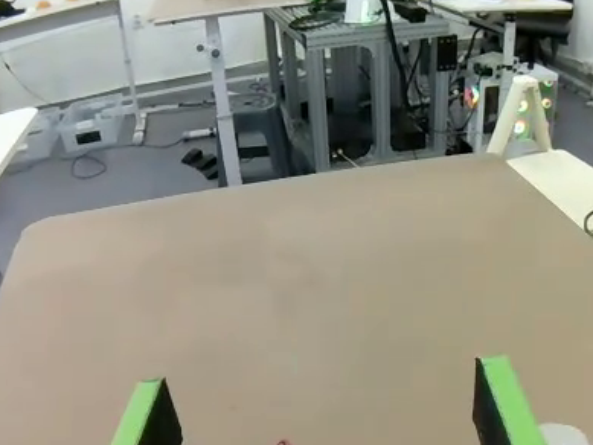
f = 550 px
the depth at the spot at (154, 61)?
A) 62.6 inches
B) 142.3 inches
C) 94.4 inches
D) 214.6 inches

B) 142.3 inches

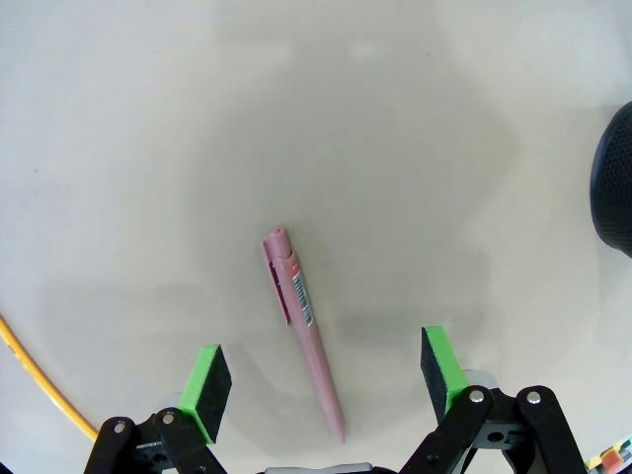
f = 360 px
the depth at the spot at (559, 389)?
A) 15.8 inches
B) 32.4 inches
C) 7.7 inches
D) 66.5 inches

C) 7.7 inches

